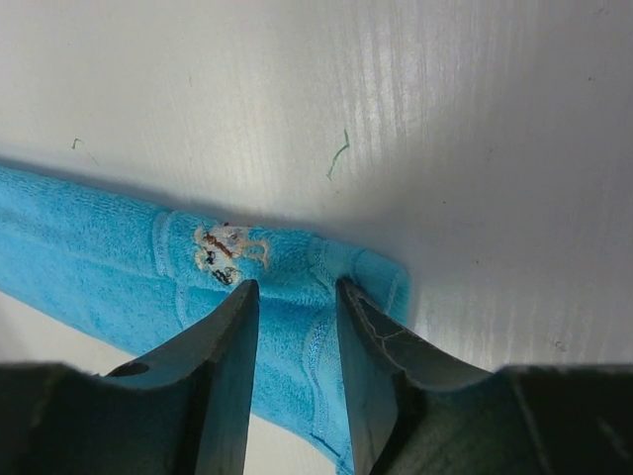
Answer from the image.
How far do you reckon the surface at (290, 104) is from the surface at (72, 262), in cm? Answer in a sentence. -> From the surface at (290, 104) to the surface at (72, 262) it is 17.0 cm.
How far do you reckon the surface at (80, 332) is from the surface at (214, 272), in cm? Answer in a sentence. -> From the surface at (80, 332) to the surface at (214, 272) it is 19.3 cm.
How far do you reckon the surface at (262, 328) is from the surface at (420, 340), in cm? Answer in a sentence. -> From the surface at (262, 328) to the surface at (420, 340) it is 8.8 cm.
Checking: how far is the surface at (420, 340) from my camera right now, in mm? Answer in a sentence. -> The distance between the lens and the surface at (420, 340) is 92 mm.
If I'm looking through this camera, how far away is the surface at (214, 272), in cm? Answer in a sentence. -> In camera coordinates, the surface at (214, 272) has a depth of 17.0 cm.
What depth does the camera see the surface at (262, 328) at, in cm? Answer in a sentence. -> The surface at (262, 328) appears at a camera distance of 16.7 cm.
